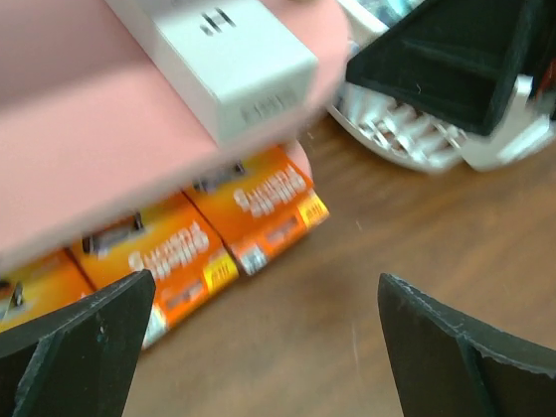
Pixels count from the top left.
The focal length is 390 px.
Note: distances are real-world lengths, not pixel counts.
**How far does pixel [362, 245] sit from pixel [248, 350]? Use a full sentence.**
Between pixel [248, 350] and pixel [362, 245], the distance is 0.153 metres.

**How far does pixel [71, 405] sit from pixel [227, 393]? Use a full sentence.**
Between pixel [227, 393] and pixel [71, 405], the distance is 0.250 metres.

**How far does pixel [142, 233] sit from pixel [486, 413]? Use a full sentence.**
Between pixel [486, 413] and pixel [142, 233], the distance is 0.297 metres.

**Checking: how far is pixel [248, 350] from my camera right now? Use a full sentence.**
In this image, the depth of pixel [248, 350] is roughly 0.335 metres.

**Pixel [71, 405] vs pixel [486, 413], which is nearer the lens? Use a full sentence.**
For pixel [71, 405] versus pixel [486, 413], closer to the camera is pixel [486, 413].

